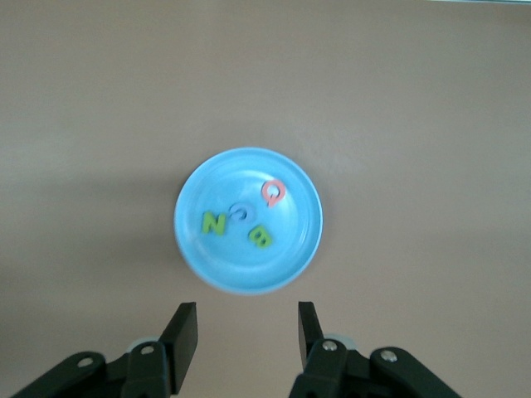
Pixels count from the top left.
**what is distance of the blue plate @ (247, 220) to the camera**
17.5 inches

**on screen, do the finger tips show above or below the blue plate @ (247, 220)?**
below

